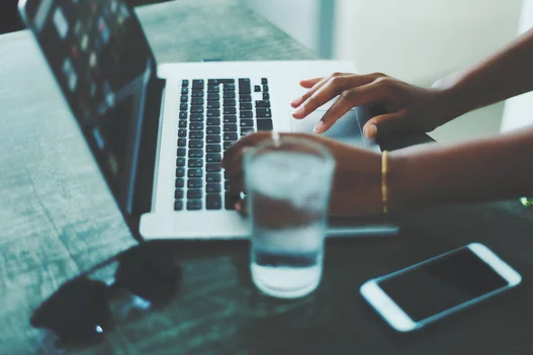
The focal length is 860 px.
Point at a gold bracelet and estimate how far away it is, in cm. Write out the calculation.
Location: (384, 181)
Endpoints: (384, 150), (384, 213)
Span in pixels = 213 - 150 = 63 px
Physical span ≈ 5.3 cm
Depth = focal length × physical span / span in pixels = 860 × 5.3 / 63 = 72.3 cm
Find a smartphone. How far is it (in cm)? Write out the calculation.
Location: (439, 287)
Endpoints: (372, 305), (510, 267)
Span in pixels = √((510 - 372)² + (305 - 267)²) = 143 px
Physical span ≈ 11.0 cm
Depth = focal length × physical span / span in pixels = 860 × 11.0 / 143 = 66.2 cm
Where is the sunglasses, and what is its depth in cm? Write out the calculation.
Location: (109, 295)
Endpoints: (40, 328), (174, 263)
Span in pixels = √((174 - 40)² + (328 - 263)²) = 149 px
Physical span ≈ 11.4 cm
Depth = focal length × physical span / span in pixels = 860 × 11.4 / 149 = 65.8 cm
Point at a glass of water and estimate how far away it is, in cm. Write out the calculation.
Location: (288, 213)
Endpoints: (286, 296), (290, 139)
Span in pixels = √((290 - 286)² + (296 - 139)²) = 157 px
Physical span ≈ 12.1 cm
Depth = focal length × physical span / span in pixels = 860 × 12.1 / 157 = 66.3 cm
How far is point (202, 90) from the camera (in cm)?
94.7
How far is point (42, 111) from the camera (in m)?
0.94
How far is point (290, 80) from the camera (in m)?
0.98
